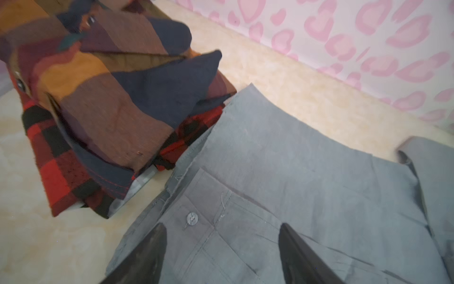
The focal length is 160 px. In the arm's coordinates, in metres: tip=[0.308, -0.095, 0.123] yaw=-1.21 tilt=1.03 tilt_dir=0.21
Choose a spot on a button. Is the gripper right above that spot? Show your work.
Button: pixel (193, 218)
Where the gripper would land: (197, 240)
Error right in the image ≈ -0.007 m
Error up in the image ≈ 0.022 m
Image right, in the arm's axes = (cos(yaw), sin(yaw)) = (cos(-1.21), sin(-1.21)) = (0.353, -0.936)
Image up, in the arm's axes = (-sin(yaw), cos(yaw)) = (0.936, 0.353)
Move = error right × image right + error up × image up = -0.007 × (0.353, -0.936) + 0.022 × (0.936, 0.353) = (0.018, 0.014) m
New position = tip + move = (0.308, -0.095) + (0.018, 0.014) = (0.326, -0.081) m
Distance to move = √(0.018² + 0.014²) = 0.023 m
Lined up (within 0.02 m)? 0.023 ≥ 0.02, so no
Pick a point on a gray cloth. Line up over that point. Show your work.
Gray cloth: pixel (344, 195)
Where the gripper would land: (197, 240)
Error right in the image ≈ 0.237 m
Error up in the image ≈ 0.056 m
Image right, in the arm's axes = (cos(yaw), sin(yaw)) = (cos(-1.21), sin(-1.21)) = (0.353, -0.936)
Image up, in the arm's axes = (-sin(yaw), cos(yaw)) = (0.936, 0.353)
Move = error right × image right + error up × image up = 0.237 × (0.353, -0.936) + 0.056 × (0.936, 0.353) = (0.136, -0.202) m
New position = tip + move = (0.308, -0.095) + (0.136, -0.202) = (0.444, -0.297) m
Distance to move = √(0.136² + (-0.202)²) = 0.244 m
Lined up already (within 0.02 m)? 0.244 ≥ 0.02, so no
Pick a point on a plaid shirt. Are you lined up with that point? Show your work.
Plaid shirt: pixel (131, 94)
Where the gripper would land: (197, 240)
Error right in the image ≈ -0.082 m
Error up in the image ≈ 0.114 m
Image right, in the arm's axes = (cos(yaw), sin(yaw)) = (cos(-1.21), sin(-1.21)) = (0.353, -0.936)
Image up, in the arm's axes = (-sin(yaw), cos(yaw)) = (0.936, 0.353)
Move = error right × image right + error up × image up = -0.082 × (0.353, -0.936) + 0.114 × (0.936, 0.353) = (0.078, 0.117) m
New position = tip + move = (0.308, -0.095) + (0.078, 0.117) = (0.386, 0.022) m
Distance to move = √(0.078² + 0.117²) = 0.141 m
Lined up (within 0.02 m)? 0.141 ≥ 0.02, so no
